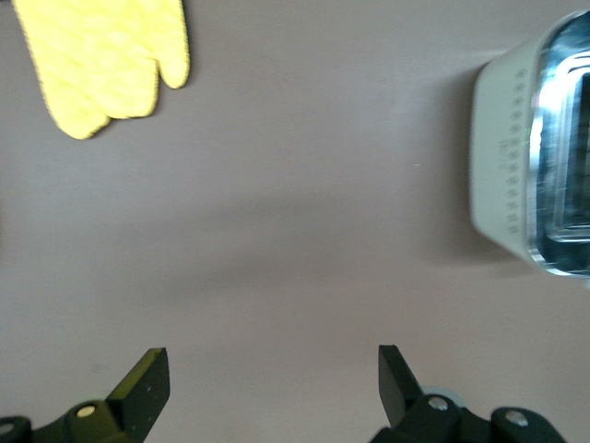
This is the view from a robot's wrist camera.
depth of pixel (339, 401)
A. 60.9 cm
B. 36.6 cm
A
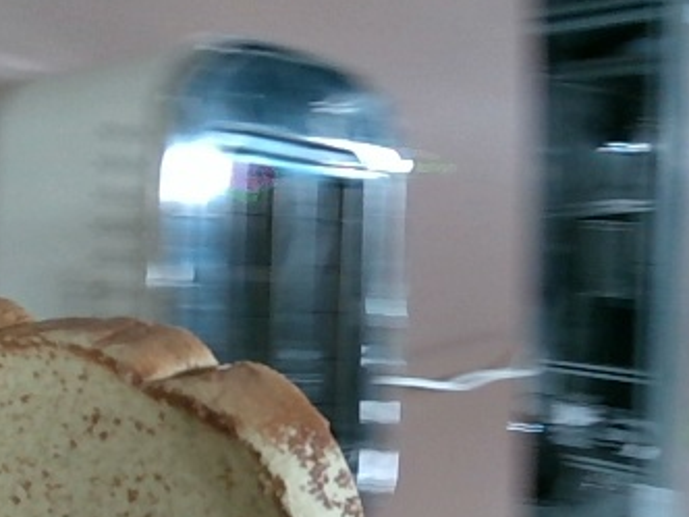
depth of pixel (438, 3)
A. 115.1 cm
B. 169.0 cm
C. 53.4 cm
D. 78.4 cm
D
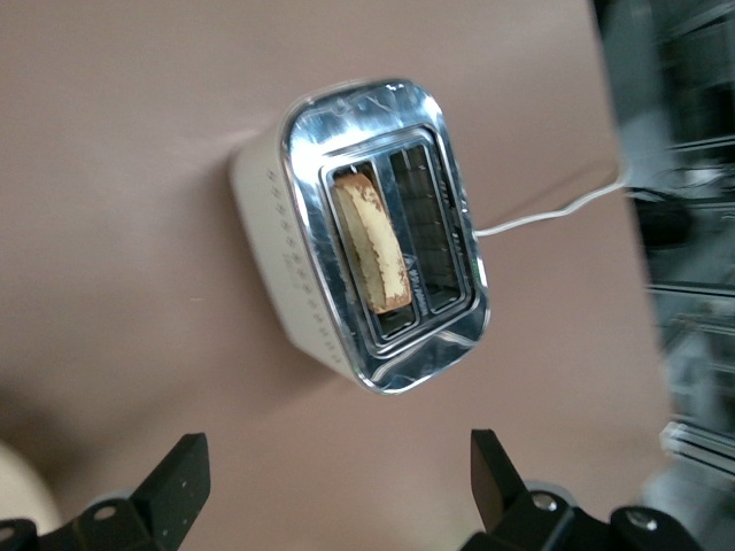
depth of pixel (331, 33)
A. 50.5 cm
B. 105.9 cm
A
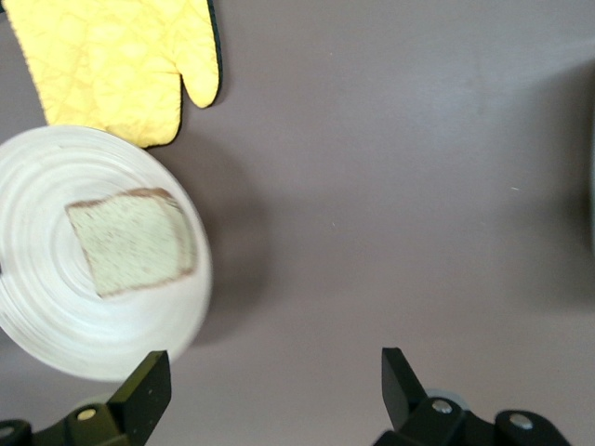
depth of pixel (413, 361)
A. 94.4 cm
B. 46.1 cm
B
